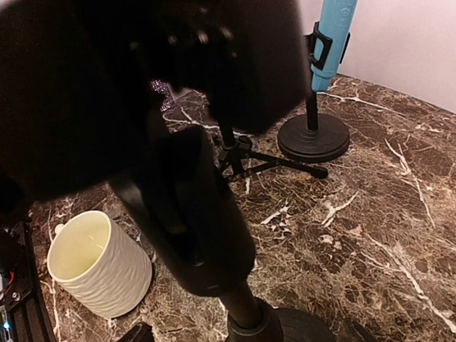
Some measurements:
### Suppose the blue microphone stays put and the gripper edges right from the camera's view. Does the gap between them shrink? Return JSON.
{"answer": "yes"}

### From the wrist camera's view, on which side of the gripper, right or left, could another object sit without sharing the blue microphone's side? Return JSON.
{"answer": "left"}

